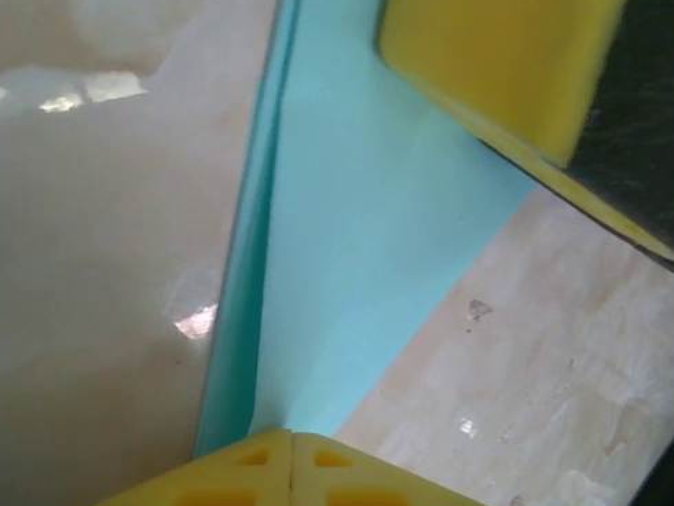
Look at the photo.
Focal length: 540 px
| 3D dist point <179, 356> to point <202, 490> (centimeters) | 2 |
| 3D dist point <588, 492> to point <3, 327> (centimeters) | 27 |
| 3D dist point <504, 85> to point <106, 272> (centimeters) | 6 |
